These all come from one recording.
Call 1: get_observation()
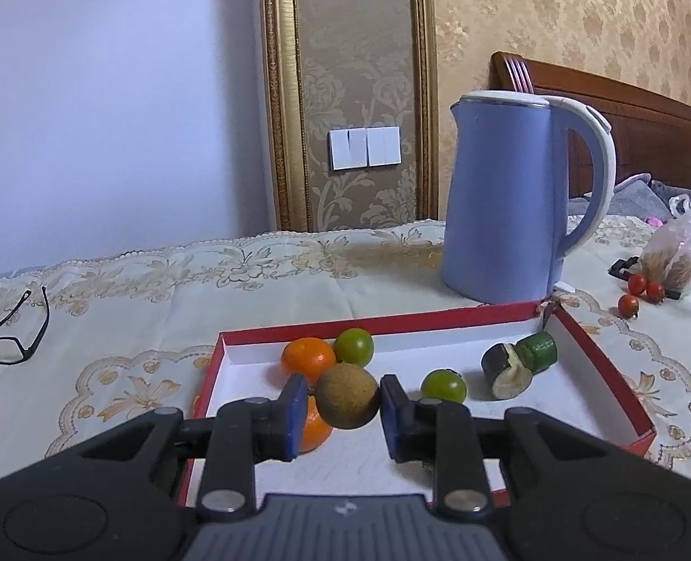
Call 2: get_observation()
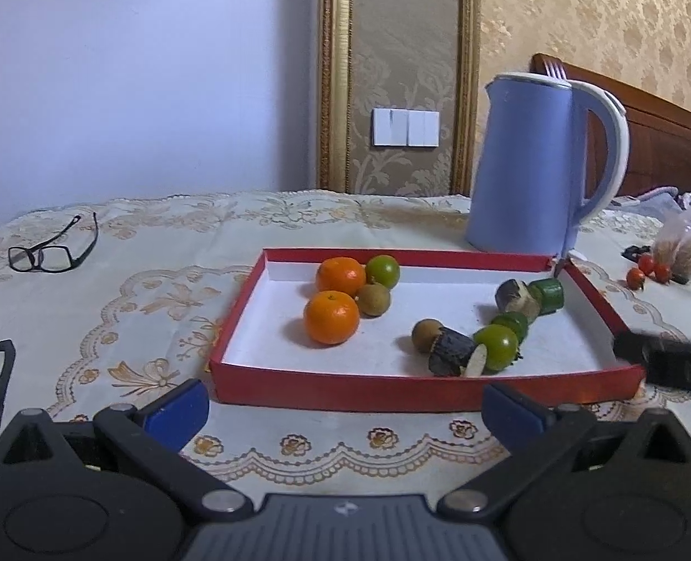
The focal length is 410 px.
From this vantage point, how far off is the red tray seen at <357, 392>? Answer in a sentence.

Relative to the camera, the red tray seen at <357, 392> sits at a depth of 246 mm.

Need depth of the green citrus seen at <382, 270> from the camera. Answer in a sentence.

The estimated depth of the green citrus seen at <382, 270> from the camera is 385 mm.

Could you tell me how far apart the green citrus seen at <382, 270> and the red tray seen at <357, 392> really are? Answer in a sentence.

The segment joining the green citrus seen at <382, 270> and the red tray seen at <357, 392> has a length of 161 mm.

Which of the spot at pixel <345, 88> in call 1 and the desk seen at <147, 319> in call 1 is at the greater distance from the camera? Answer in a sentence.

Of the spot at pixel <345, 88> in call 1 and the desk seen at <147, 319> in call 1, the one with the larger depth is the spot at pixel <345, 88> in call 1.

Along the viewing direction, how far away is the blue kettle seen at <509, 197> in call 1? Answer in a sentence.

The blue kettle seen at <509, 197> in call 1 has a depth from the camera of 401 mm.

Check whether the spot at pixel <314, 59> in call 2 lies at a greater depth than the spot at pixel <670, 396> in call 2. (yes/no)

Yes.

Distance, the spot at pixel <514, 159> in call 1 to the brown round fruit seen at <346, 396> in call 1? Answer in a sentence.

As the crow flies, the spot at pixel <514, 159> in call 1 to the brown round fruit seen at <346, 396> in call 1 is 345 mm.

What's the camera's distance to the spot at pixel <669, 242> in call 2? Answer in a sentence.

The depth of the spot at pixel <669, 242> in call 2 is 443 mm.

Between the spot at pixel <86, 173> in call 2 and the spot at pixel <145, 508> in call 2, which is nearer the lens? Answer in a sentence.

When the spot at pixel <145, 508> in call 2 and the spot at pixel <86, 173> in call 2 are compared by distance to the camera, the closer is the spot at pixel <145, 508> in call 2.

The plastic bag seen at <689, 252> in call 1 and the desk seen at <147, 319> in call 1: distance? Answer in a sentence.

The Euclidean distance from the plastic bag seen at <689, 252> in call 1 to the desk seen at <147, 319> in call 1 measures 660 mm.

